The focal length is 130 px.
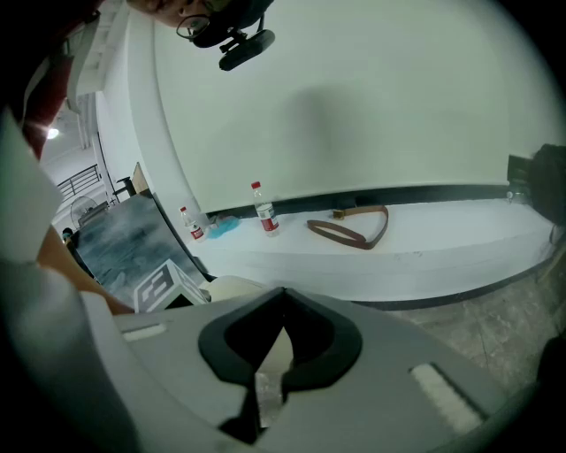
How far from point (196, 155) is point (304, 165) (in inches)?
23.66

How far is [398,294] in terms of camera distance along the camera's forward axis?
1.224 ft

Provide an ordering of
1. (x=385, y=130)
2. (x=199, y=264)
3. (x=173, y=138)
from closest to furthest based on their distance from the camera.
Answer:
(x=385, y=130) < (x=173, y=138) < (x=199, y=264)

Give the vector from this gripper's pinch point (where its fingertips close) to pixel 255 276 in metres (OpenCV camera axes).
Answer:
(-0.139, 0.200, 0.507)

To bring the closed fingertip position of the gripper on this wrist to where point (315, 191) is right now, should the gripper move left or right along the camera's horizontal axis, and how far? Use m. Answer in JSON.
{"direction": "right", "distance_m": 0.125}

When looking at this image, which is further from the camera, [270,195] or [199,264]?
[199,264]

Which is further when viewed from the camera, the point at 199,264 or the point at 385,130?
the point at 199,264

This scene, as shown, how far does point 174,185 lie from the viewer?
0.68m

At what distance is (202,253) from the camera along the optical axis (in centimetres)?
71.2

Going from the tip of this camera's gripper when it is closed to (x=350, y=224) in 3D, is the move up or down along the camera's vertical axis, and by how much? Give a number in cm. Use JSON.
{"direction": "up", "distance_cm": 5.4}

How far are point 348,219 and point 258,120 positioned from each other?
51.9 cm

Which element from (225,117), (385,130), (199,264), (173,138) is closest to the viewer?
(385,130)

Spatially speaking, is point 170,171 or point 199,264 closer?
point 170,171

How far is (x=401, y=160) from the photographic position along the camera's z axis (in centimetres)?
33.3

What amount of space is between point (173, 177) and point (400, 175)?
1.15m

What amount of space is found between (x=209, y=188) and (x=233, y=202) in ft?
0.60

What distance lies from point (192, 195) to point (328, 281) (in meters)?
0.96

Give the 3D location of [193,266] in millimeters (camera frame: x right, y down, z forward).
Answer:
(-632, 291, 788)

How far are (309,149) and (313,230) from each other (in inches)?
11.69

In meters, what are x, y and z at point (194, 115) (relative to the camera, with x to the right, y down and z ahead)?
(-0.461, -0.552, 0.482)

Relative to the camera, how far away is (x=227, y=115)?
17.60 inches

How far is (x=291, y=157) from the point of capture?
0.47 m

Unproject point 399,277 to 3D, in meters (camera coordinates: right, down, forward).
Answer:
(0.368, 0.171, 0.335)

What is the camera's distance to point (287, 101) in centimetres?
36.2

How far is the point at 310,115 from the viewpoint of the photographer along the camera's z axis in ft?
1.21

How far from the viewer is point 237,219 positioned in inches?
31.43

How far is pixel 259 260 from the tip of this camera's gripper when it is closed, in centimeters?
44.0
